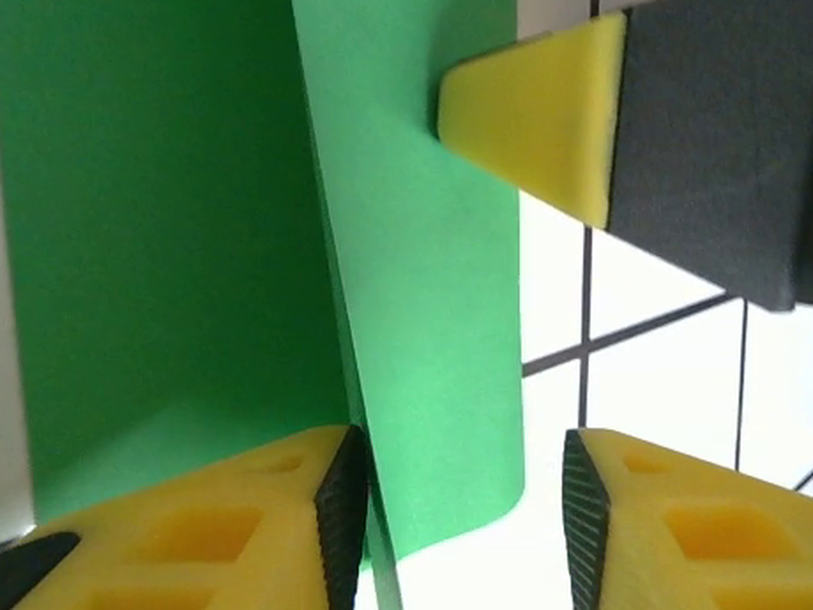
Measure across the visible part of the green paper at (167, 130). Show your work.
Physical span ≈ 4.5 cm
Endpoints: (0, 148), (306, 116)
Span in the image = √((306 − 0)² + (148 − 116)²) = 308 px
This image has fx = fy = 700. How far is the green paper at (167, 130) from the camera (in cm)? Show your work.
Depth = focal length × physical span / span in the image = 700 × 4.5 / 308 = 10.2 cm
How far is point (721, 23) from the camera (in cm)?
10.7
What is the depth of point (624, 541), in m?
0.07
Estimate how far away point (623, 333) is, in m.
0.19
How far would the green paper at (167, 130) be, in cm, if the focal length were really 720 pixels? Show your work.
Depth = focal length × physical span / span in the image = 720 × 4.5 / 308 = 10.5 cm
